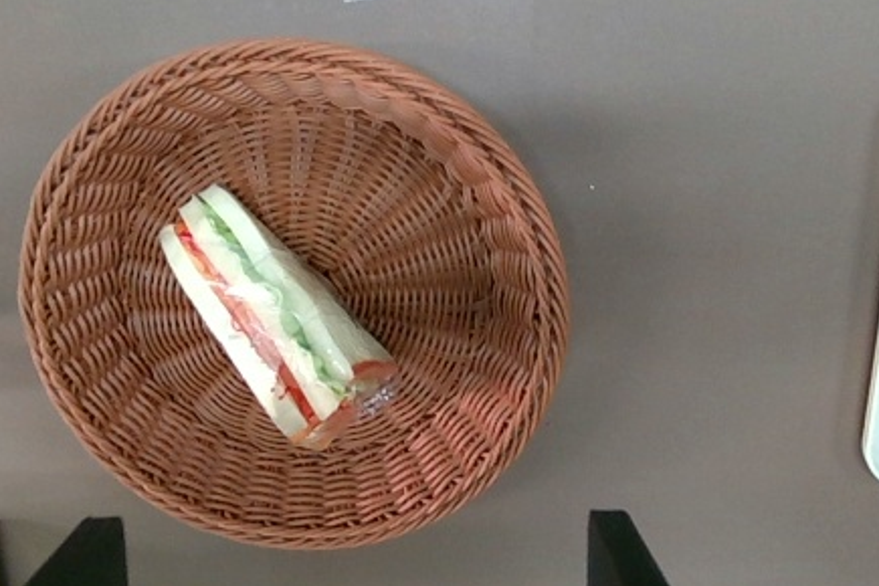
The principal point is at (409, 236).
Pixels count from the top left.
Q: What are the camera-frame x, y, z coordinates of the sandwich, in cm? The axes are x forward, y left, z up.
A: (37.6, 6.3, -3.7)
